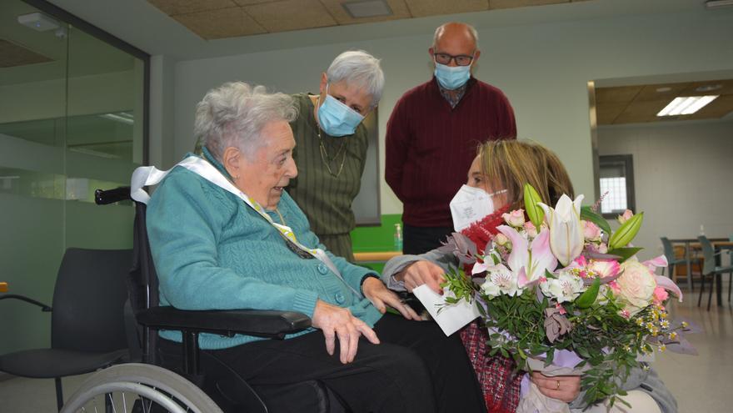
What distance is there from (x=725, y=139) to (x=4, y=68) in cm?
1133

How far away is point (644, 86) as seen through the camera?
25.3ft

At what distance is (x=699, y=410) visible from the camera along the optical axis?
2.99 meters

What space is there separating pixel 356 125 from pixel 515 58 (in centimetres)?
365

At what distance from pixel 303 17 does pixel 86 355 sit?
11.3ft

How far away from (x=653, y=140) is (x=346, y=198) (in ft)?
34.6

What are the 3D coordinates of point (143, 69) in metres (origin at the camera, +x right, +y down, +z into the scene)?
(-2.22, -1.36, 5.98)

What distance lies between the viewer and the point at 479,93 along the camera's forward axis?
272 centimetres

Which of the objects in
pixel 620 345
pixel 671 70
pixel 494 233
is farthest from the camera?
pixel 671 70

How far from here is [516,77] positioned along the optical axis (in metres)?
5.45

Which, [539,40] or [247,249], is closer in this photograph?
[247,249]

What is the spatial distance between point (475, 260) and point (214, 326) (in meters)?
0.52

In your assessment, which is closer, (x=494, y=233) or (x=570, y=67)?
(x=494, y=233)

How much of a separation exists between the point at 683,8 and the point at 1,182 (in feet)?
18.1

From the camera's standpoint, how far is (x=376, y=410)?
45.5 inches

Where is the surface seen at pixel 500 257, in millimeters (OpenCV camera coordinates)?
(258, 98, 1158)

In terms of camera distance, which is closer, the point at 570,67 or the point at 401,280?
the point at 401,280

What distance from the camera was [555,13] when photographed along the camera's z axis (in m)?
5.15

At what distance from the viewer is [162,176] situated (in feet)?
4.76

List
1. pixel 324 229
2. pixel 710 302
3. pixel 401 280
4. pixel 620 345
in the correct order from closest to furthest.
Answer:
pixel 620 345 → pixel 401 280 → pixel 324 229 → pixel 710 302

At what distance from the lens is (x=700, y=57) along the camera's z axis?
206 inches

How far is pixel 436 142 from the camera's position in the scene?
8.83 feet

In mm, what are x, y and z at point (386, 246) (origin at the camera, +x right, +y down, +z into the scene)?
(184, 375, 5637)
